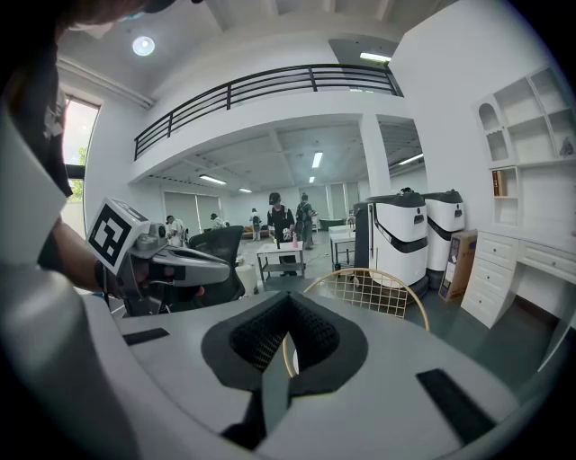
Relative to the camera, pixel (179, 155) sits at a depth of 1.99 m.
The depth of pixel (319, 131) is 2.44 m.
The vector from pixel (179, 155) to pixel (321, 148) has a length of 3.24 m.
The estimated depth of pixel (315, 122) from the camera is 1.77 m.
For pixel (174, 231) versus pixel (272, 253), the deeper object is pixel (174, 231).
